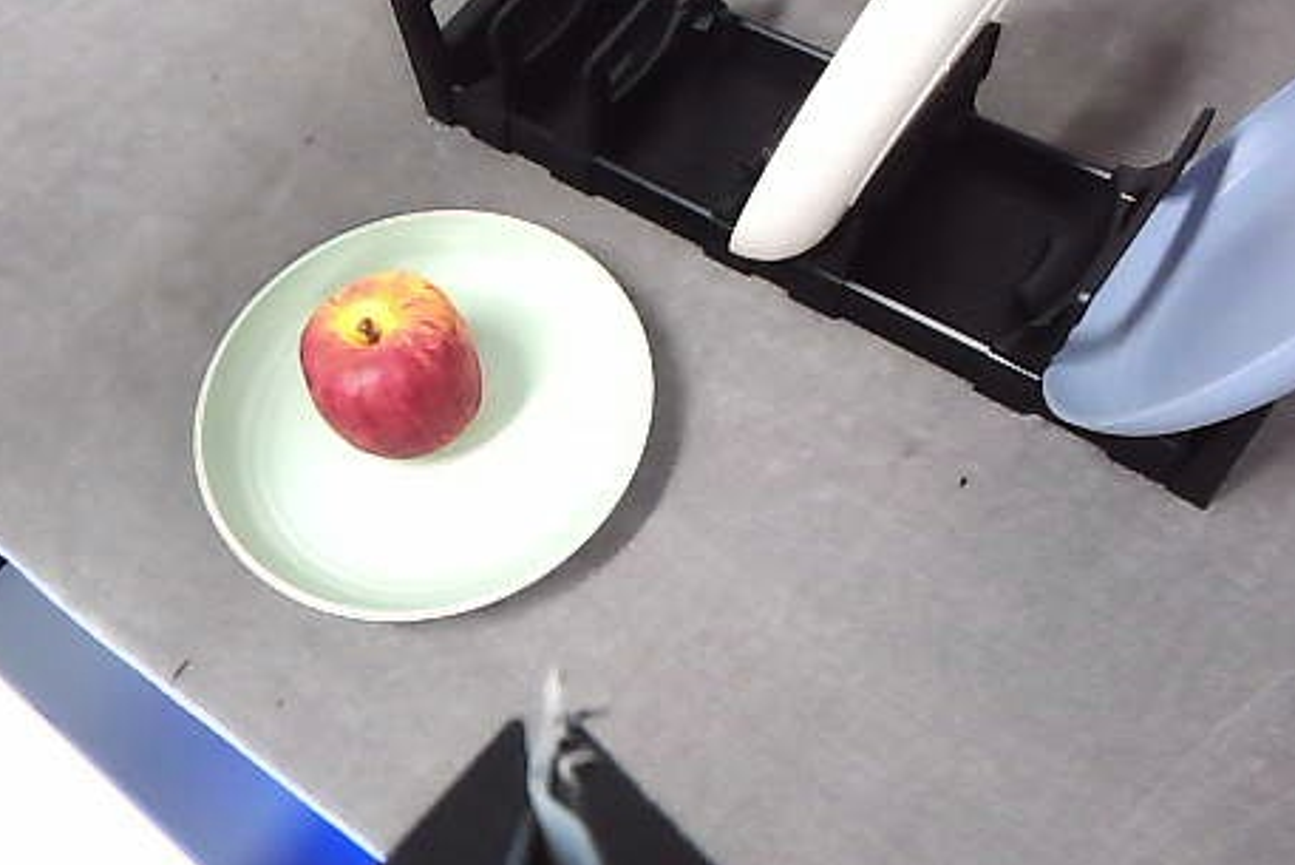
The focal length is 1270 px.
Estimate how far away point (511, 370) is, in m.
0.568
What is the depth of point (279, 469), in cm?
55.8
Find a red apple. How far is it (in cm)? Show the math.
Position in the image: (389, 358)
Edge pixels: (351, 285), (435, 453)
Span in the image = √((435 − 351)² + (453 − 285)²) = 188 px
Physical span ≈ 7.6 cm
Distance from the camera = focal length × physical span / span in the image = 1270 × 7.6 / 188 = 51.3 cm
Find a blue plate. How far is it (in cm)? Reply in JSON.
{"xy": [1273, 259], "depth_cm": 47.3}
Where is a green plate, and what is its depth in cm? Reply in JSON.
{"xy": [525, 441], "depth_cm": 55.0}
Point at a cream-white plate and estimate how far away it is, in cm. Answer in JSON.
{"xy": [919, 15], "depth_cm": 39.4}
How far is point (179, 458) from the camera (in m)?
0.579
